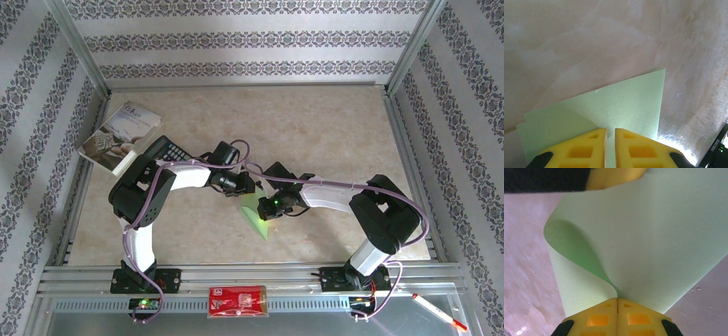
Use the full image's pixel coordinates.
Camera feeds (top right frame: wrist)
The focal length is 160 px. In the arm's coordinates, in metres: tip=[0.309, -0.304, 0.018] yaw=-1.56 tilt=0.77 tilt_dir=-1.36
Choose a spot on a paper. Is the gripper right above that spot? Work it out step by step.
Paper: at (628, 100)
Where the gripper would land: (607, 133)
Offset right in the image: about 0.018 m
Offset up in the image: about 0.016 m
Image right, in the arm's axes = (cos(yaw), sin(yaw)) = (cos(-1.56), sin(-1.56)) = (0.011, -1.000)
Image up, in the arm's axes = (-sin(yaw), cos(yaw)) = (1.000, 0.011)
Move = offset right * image right + offset up * image up = 0.018 * (0.011, -1.000) + 0.016 * (1.000, 0.011) = (0.016, -0.018) m
Target = tip + move = (0.309, -0.304) + (0.016, -0.018) = (0.325, -0.322) m
Distance to move = sqrt(0.016^2 + (-0.018)^2) = 0.024 m
Lined up (within 0.02 m)? 0.024 >= 0.02, so no
